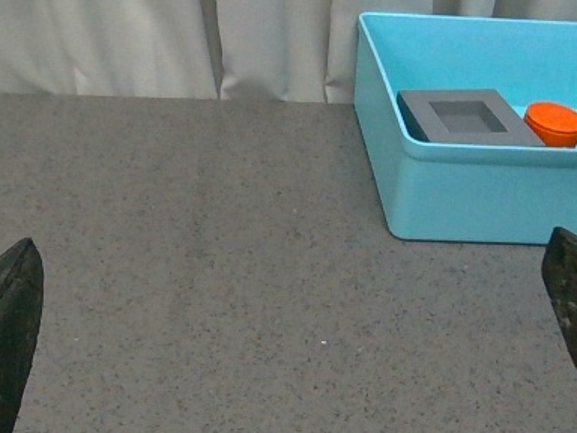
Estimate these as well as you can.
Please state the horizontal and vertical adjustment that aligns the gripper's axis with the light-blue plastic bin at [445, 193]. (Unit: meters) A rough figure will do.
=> Right by 0.15 m, then down by 0.19 m
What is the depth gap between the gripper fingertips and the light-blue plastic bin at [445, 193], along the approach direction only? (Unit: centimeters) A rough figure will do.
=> 29 cm
